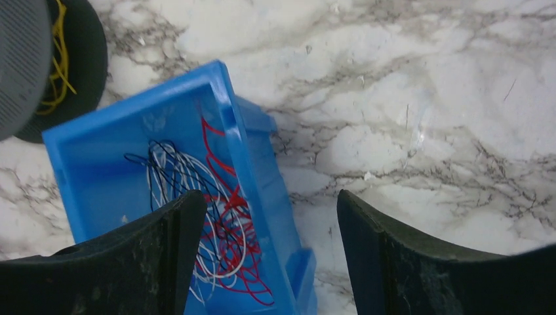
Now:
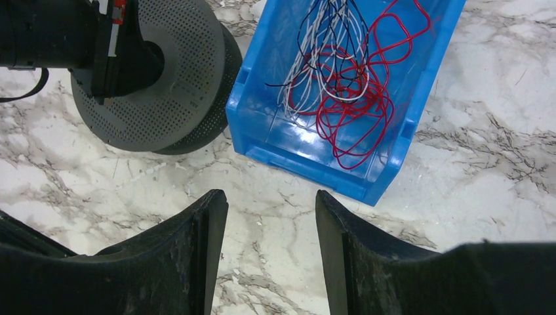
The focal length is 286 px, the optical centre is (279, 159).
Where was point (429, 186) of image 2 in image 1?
hidden
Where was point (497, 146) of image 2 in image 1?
[488, 179]
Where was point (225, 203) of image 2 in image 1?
moved
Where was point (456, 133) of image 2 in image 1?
[437, 168]
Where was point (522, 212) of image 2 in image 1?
hidden
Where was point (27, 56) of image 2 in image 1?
moved
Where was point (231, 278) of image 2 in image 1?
out of view
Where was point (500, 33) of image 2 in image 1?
[478, 36]
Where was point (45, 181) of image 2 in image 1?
out of view
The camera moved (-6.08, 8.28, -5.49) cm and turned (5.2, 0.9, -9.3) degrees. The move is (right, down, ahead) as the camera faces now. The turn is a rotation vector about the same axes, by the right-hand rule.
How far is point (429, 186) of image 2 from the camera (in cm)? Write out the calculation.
Same point in image 1: hidden, so can't triangulate
Depth ≈ 31.3 cm
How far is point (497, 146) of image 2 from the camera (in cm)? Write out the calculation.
Same point in image 1: (488, 179)
Lens distortion: small
Without the rotation = (488, 179) rotated by (-5.2, -0.9, 9.3) degrees = (476, 238)
Parallax in y = 238 - 146 = 92 px
Pixels from centre = 238 - 159 = 79 px
Depth = (focal length * move down - pixels from centre * move ahead) / parallax = (286 * 8.28 - 79 * (-5.49)) / 92 = (2368.08 - (-433.71)) / 92 = 2801.79 / 92 = 30.5 cm
